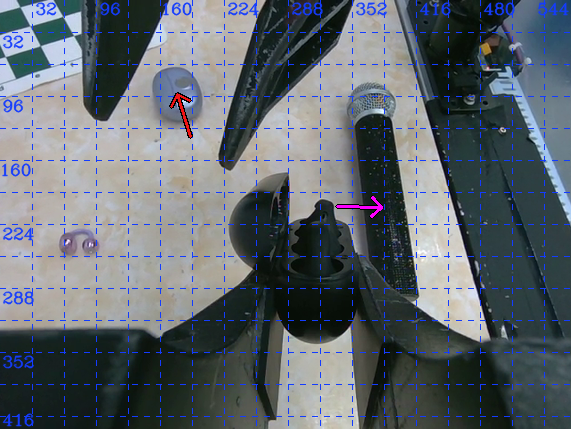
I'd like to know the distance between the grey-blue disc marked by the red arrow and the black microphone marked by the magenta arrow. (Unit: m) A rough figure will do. 0.24 metres
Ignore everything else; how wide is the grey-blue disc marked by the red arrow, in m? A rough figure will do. 0.05 metres
